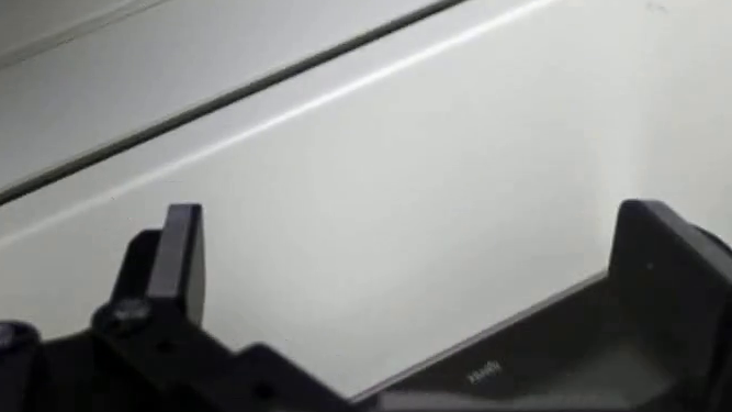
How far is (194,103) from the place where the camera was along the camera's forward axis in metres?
0.47

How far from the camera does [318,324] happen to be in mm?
551

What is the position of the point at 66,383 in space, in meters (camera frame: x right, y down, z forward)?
(-0.046, 0.027, 0.113)

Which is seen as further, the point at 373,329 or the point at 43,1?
the point at 43,1

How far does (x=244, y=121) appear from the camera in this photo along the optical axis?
43.5 centimetres

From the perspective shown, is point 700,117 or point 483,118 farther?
point 700,117

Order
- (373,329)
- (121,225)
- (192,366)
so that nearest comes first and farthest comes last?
(192,366), (121,225), (373,329)

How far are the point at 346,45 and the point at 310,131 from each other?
2.98 inches

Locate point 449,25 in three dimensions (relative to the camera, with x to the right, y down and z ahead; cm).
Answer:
(5.2, -11.4, 47.8)

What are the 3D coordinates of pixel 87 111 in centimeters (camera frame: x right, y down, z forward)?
(-18.7, -6.3, 48.3)

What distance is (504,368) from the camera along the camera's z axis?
0.61m

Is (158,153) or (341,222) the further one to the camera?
(341,222)

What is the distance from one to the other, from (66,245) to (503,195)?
1.007 ft

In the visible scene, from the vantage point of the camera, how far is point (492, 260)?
59.8 centimetres

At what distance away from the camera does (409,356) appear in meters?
0.62

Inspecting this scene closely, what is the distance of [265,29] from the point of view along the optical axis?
0.52 m

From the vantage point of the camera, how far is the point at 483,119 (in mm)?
511

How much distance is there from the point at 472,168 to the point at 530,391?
7.09 inches

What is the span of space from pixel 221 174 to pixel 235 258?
6.7cm

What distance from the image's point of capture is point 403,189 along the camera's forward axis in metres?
0.51

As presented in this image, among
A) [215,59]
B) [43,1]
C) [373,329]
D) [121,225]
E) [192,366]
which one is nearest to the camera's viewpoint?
[192,366]

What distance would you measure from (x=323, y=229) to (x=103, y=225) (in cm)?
14.7
